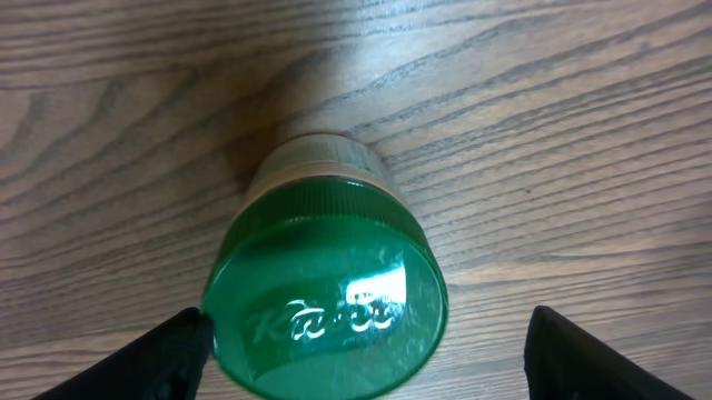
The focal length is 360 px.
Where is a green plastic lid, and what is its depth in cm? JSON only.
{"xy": [325, 301], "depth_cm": 9.2}
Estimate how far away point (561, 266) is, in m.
0.20
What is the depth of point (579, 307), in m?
0.21
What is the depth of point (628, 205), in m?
0.19
